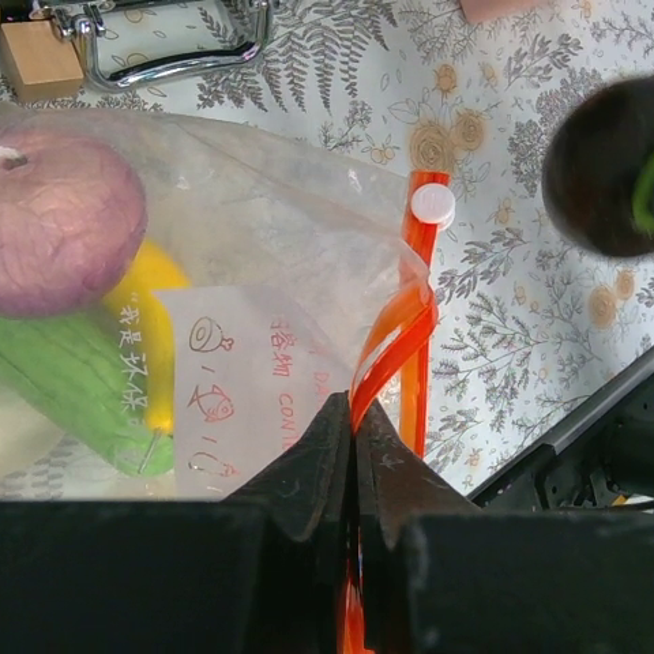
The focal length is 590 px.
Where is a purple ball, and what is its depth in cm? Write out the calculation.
Location: (22, 218)
Edge pixels: (11, 317), (34, 130)
Apparent span = sqrt((34 - 11)**2 + (317 - 130)**2) = 188 px
Actual span ~ 6.8 cm
Depth = focal length * actual span / apparent span = 590 * 6.8 / 188 = 21.3 cm
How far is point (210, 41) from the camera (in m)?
0.314
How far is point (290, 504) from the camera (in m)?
0.079
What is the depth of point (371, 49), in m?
0.374
